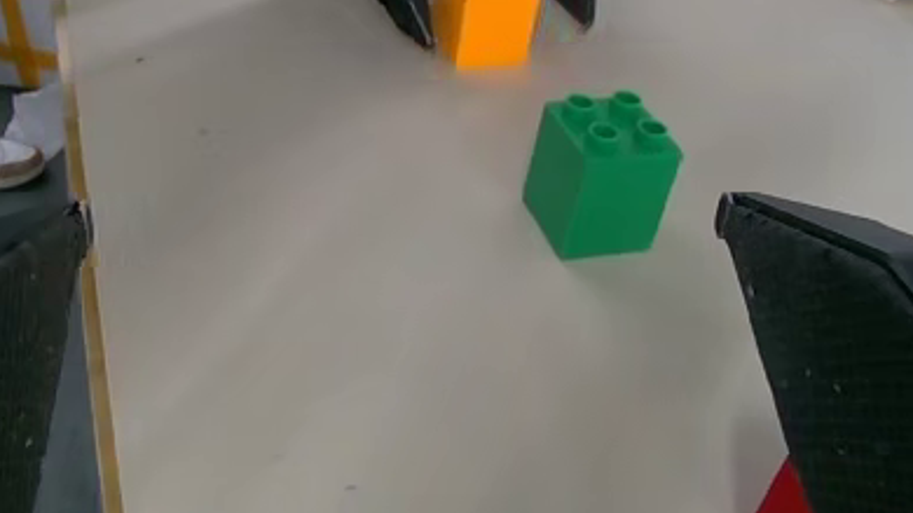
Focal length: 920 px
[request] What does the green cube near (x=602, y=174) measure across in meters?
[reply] 0.042
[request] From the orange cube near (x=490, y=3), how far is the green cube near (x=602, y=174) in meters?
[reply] 0.113
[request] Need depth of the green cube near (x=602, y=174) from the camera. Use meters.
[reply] 0.263
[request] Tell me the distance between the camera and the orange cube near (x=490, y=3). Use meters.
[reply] 0.354
